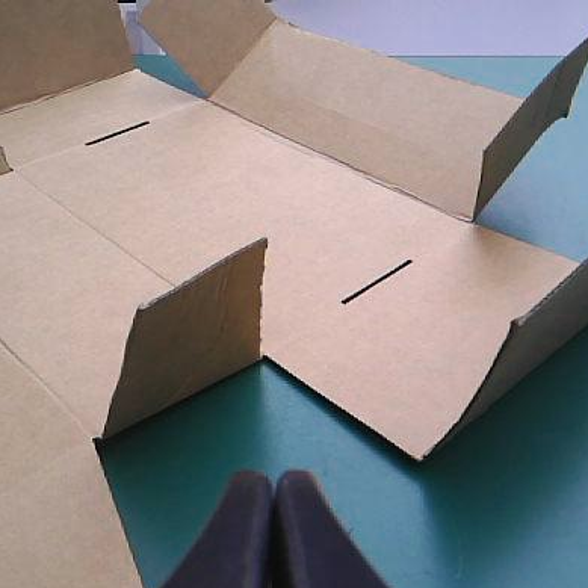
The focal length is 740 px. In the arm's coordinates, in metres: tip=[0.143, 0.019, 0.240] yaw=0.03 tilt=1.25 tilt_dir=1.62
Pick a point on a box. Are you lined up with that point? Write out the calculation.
Box: at (312, 229)
Going straight down, the gripper lands: below the image
Error right in the image ≈ 0.020 m
Error up in the image ≈ 0.345 m
Image right, in the arm's axes = (cos(yaw), sin(yaw)) = (cos(0.03), sin(0.03)) = (1.000, 0.030)
Image up, in the arm's axes = (-sin(yaw), cos(yaw)) = (-0.030, 1.000)
Move = error right × image right + error up × image up = 0.020 × (1.000, 0.030) + 0.345 × (-0.030, 1.000) = (0.010, 0.346) m
Goal = tip + move = (0.143, 0.019) + (0.010, 0.346) = (0.153, 0.365) m
Length of the move = √(0.010² + 0.346²) = 0.346 m
Lined up (within 0.02 m)? 0.346 ≥ 0.02, so no
